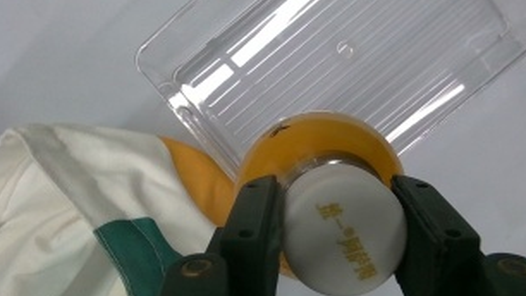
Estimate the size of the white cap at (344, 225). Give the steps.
True size ~ 3.2 cm
Opposite edges: (344, 164), (344, 295)
Apparent size = 295 - 164 = 131 px
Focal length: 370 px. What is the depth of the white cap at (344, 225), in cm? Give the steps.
Depth = focal length * true size / apparent size = 370 * 3.2 / 131 = 9.0 cm
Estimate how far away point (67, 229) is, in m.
0.230
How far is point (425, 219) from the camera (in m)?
0.083
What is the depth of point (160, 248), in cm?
20.8
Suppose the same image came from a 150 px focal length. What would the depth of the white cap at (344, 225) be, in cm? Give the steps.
Depth = focal length * true size / apparent size = 150 * 3.2 / 131 = 3.7 cm
